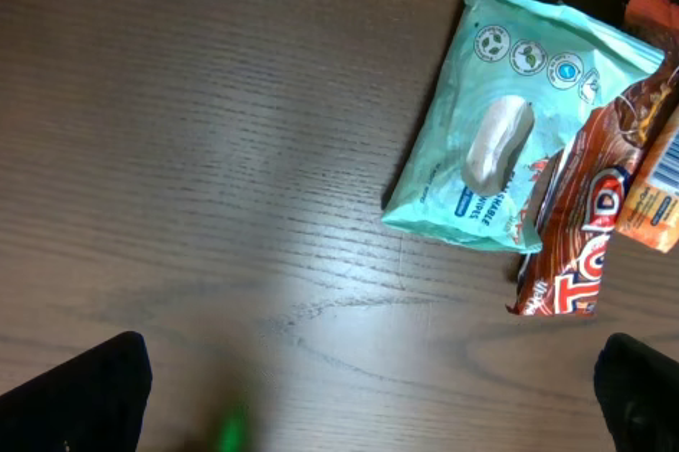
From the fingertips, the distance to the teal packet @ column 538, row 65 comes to thirteen centimetres.
